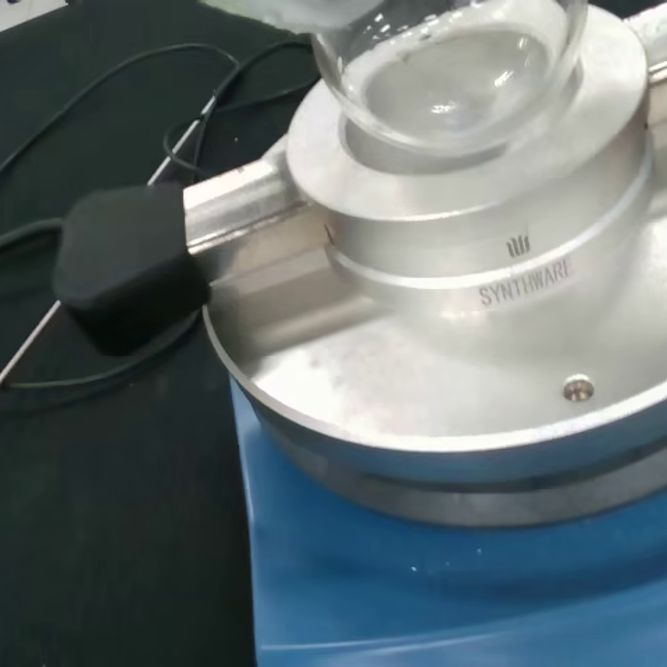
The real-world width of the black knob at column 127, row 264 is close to 3.0 cm.
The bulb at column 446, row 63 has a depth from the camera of 17.8 cm.
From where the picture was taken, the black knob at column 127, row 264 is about 18.5 cm away.
